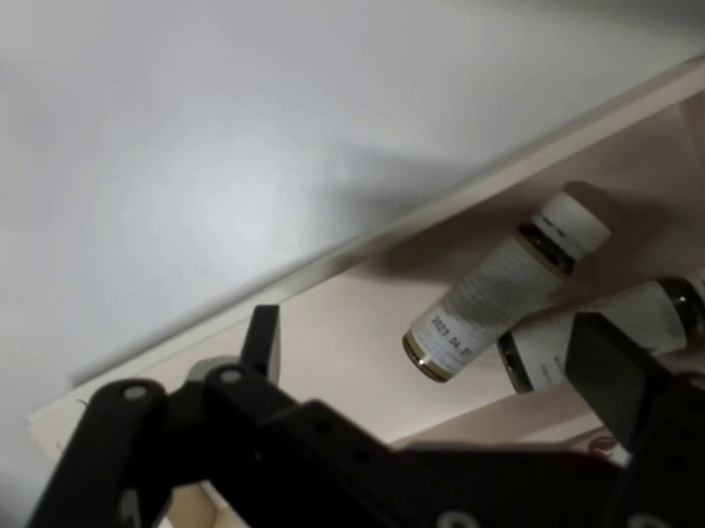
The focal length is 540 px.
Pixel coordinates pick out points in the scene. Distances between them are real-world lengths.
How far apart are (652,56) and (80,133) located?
0.213 meters

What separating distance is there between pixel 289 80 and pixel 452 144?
6.4 centimetres

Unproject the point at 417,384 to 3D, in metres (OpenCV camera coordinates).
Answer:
(0.027, 0.050, 0.223)

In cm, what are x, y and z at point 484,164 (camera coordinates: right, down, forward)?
(4.8, -3.6, 19.9)

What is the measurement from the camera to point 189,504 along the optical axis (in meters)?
0.241

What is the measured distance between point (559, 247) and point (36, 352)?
233 millimetres

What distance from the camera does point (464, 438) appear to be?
0.216 m

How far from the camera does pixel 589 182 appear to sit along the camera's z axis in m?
0.192

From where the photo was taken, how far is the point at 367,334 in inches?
8.69

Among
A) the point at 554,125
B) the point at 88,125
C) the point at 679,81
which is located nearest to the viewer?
the point at 679,81

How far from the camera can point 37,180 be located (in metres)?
0.224

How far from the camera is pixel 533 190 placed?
195 millimetres

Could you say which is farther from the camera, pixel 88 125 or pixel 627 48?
pixel 88 125

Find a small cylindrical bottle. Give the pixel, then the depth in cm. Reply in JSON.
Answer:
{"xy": [493, 304], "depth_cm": 19.0}

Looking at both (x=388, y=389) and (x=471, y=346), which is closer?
(x=471, y=346)

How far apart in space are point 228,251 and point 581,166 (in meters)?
0.137

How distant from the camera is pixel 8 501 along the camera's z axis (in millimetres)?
278

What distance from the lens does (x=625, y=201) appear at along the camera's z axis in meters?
0.193
